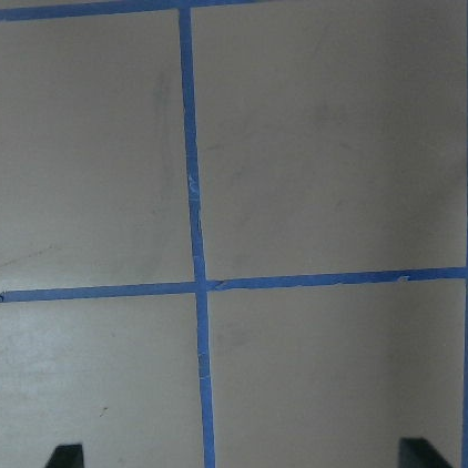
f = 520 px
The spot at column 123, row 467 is 0.000 meters above the tabletop.
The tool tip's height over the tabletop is 0.301 meters.
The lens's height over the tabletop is 0.451 meters.
